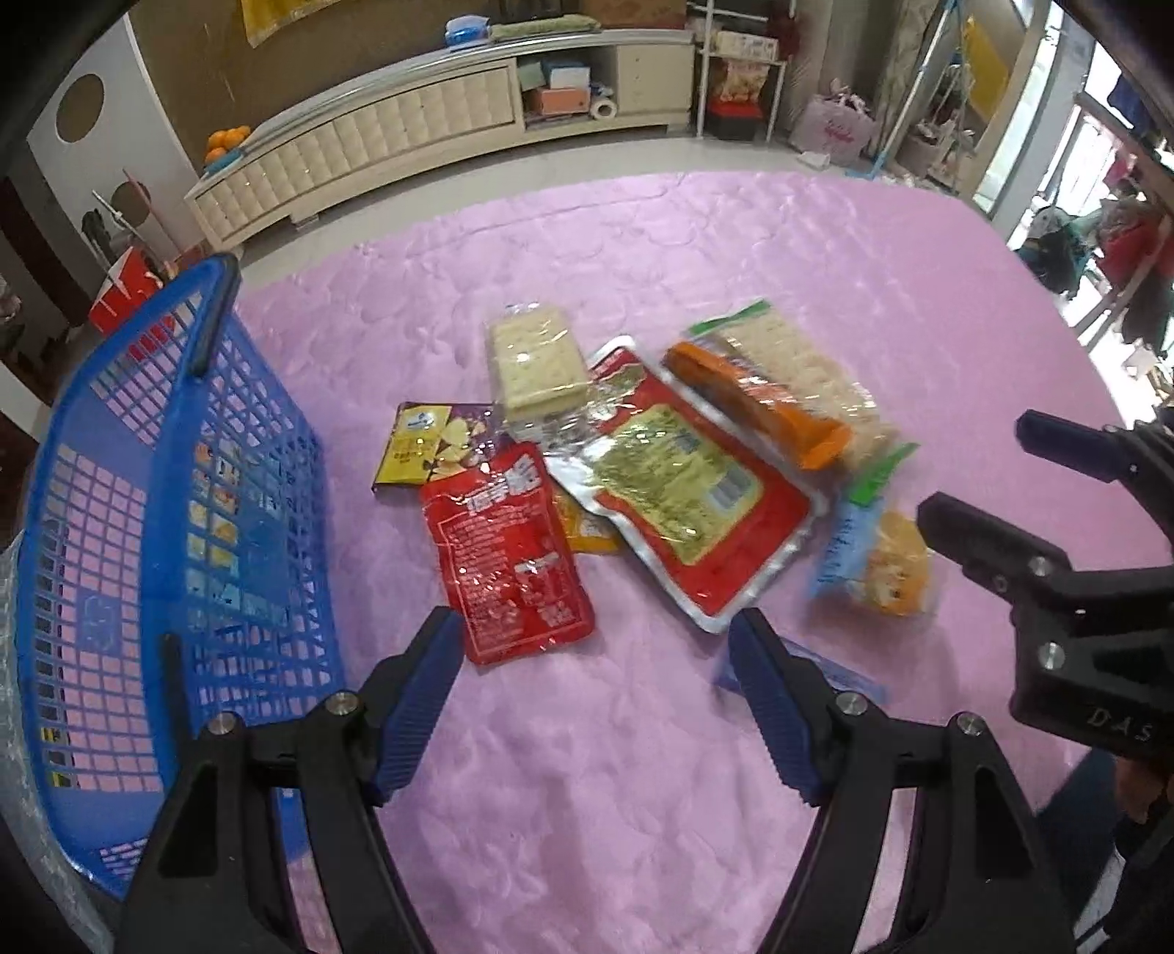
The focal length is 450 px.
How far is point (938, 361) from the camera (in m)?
0.229
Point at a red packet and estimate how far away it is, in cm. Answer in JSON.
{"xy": [513, 561], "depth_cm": 17.6}
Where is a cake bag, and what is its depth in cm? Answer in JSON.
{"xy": [880, 565], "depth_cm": 16.0}
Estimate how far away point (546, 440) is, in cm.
19.8
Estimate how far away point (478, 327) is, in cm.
24.4
